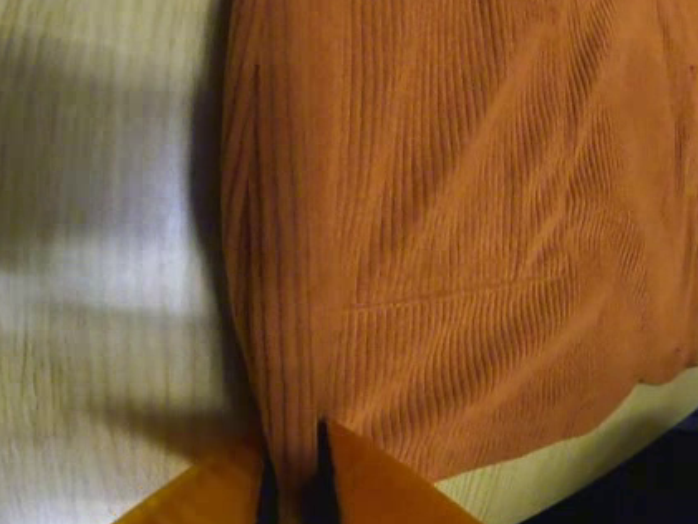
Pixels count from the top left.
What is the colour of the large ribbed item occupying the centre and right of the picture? Rust orange
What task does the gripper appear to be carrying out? Grasping or folding a garment
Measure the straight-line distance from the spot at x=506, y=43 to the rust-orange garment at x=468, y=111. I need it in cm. 3.3 cm.
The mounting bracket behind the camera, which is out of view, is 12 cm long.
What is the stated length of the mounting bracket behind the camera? The mounting bracket is stated to be 12 cm long.
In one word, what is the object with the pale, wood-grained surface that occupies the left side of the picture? Table
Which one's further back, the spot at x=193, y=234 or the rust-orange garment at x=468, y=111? The rust-orange garment at x=468, y=111.
